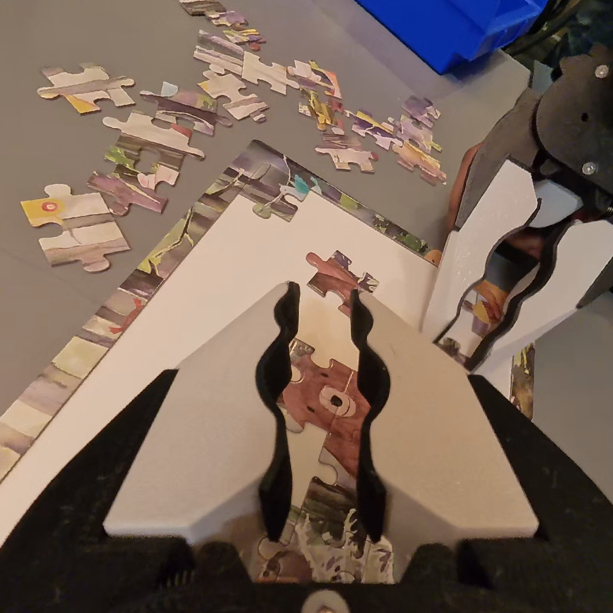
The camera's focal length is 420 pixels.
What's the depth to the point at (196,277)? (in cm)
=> approximately 19.8 centimeters
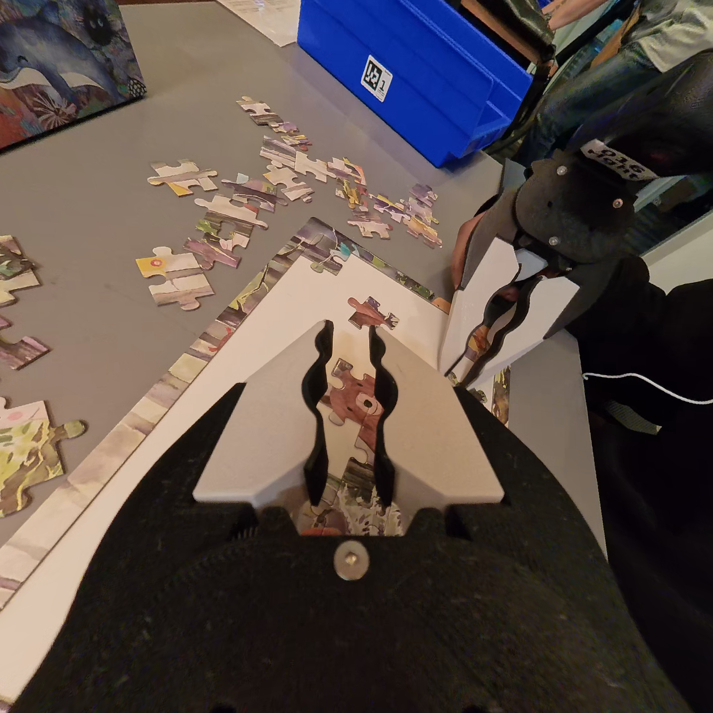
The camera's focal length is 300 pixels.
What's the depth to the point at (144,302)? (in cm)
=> approximately 16.5 centimeters
